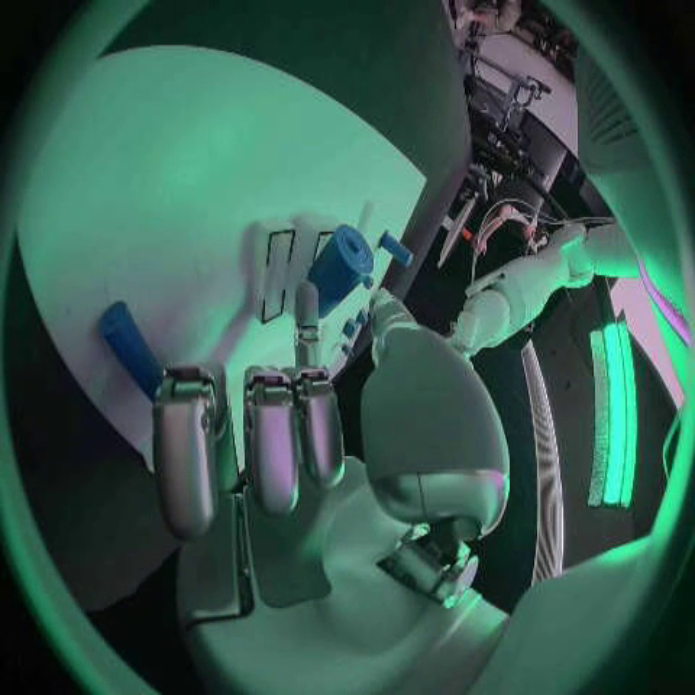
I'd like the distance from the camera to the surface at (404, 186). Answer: Its depth is about 20.3 centimetres.
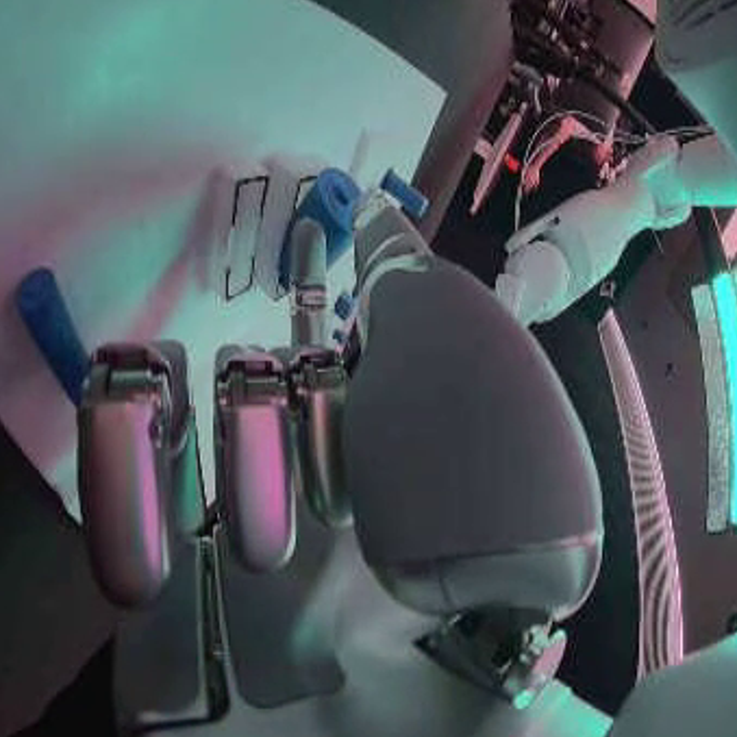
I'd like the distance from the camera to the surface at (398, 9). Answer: Its depth is about 12.2 centimetres.
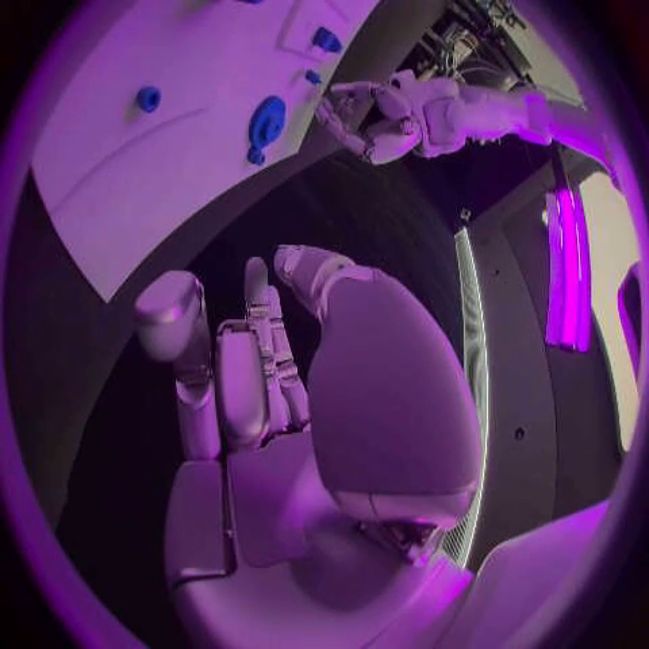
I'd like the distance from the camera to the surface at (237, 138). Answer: Its depth is about 16.1 centimetres.
